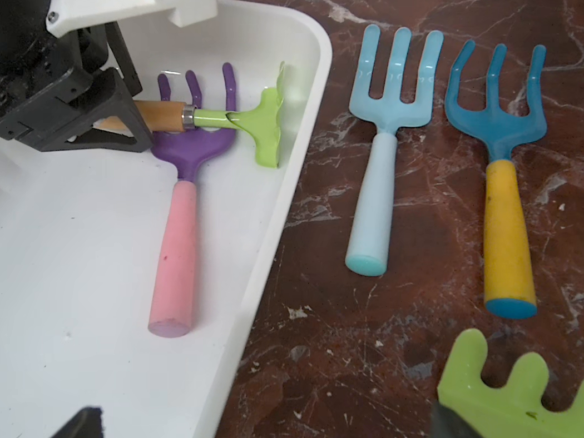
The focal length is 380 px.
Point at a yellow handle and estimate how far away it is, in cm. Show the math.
Location: (505, 249)
Edge pixels: (490, 163), (513, 318)
Span in pixels = √((513 − 490)² + (318 − 163)²) = 157 px
True span ≈ 10.1 cm
Distance from the camera = focal length × true span / span in pixels = 380 × 10.1 / 157 = 24.4 cm
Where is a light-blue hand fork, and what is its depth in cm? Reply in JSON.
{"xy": [387, 113], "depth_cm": 30.3}
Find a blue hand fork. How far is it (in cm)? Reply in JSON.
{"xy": [502, 129], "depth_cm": 28.4}
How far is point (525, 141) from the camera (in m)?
0.277
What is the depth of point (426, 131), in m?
0.301
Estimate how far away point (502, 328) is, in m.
0.225
